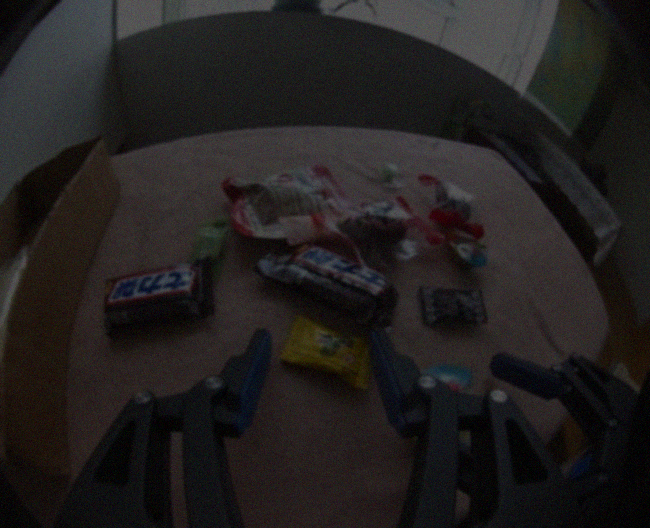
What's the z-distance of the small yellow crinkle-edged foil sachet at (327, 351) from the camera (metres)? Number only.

0.12

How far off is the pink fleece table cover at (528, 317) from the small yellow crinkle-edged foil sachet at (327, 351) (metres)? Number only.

0.19

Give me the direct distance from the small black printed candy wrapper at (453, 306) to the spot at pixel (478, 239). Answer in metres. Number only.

0.08

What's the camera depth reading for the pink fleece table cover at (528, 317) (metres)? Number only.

0.16

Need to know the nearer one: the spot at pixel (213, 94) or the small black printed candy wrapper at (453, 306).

small black printed candy wrapper at (453, 306)

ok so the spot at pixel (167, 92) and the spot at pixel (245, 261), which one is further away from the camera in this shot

spot at pixel (167, 92)

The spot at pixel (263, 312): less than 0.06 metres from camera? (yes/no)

no

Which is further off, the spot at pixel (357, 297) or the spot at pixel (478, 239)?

spot at pixel (478, 239)

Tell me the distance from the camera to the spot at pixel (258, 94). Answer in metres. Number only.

0.56

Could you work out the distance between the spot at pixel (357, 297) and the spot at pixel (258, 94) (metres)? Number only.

0.70

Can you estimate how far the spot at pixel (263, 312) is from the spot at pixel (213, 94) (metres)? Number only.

0.69

